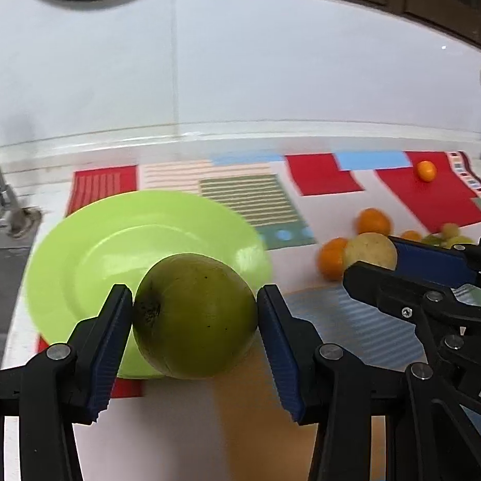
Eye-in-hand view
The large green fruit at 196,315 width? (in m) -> around 0.045 m
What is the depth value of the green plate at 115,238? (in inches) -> around 12.5 in
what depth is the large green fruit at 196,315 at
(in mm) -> around 99 mm
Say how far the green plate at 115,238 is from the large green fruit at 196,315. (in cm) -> around 23.4 cm
